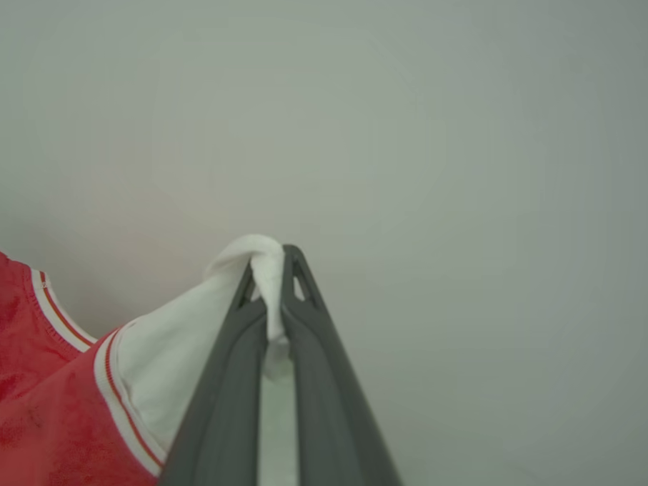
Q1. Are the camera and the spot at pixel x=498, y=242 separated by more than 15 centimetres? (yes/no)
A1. yes

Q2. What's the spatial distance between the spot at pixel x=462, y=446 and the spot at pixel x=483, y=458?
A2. approx. 2.5 centimetres

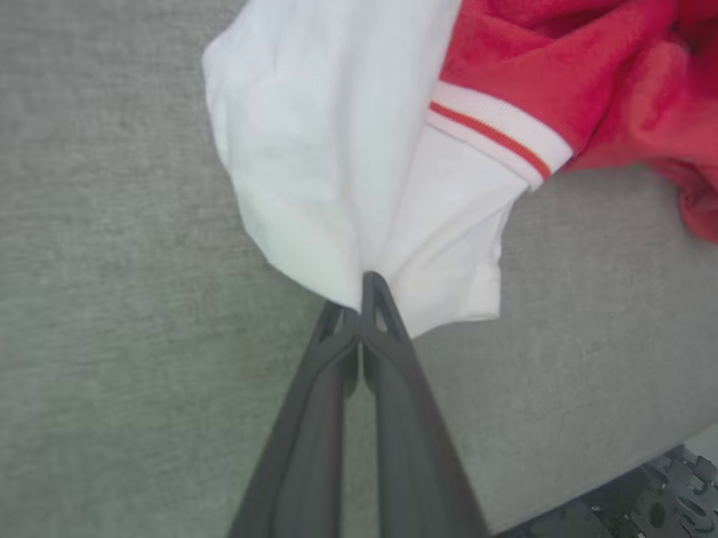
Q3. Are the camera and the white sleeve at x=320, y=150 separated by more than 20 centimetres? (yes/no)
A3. no

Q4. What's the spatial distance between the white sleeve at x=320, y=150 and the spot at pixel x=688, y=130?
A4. approx. 10.7 centimetres

